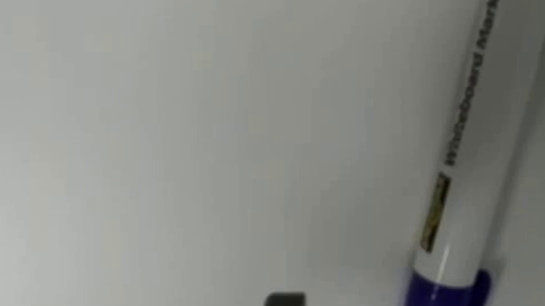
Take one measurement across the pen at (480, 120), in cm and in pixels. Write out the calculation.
True size ~ 1.7 cm
Endpoints: (453, 114), (523, 131)
Apparent size = sqrt((523 - 453)**2 + (131 - 114)**2) = 72 px
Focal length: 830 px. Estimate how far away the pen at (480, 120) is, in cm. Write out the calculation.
Distance from the camera = focal length * true size / apparent size = 830 * 1.7 / 72 = 19.6 cm
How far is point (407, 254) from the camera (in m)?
0.214
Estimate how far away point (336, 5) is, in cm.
19.0
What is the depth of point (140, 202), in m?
0.209
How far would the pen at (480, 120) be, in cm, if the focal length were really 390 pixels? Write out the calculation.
Distance from the camera = focal length * true size / apparent size = 390 * 1.7 / 72 = 9.2 cm
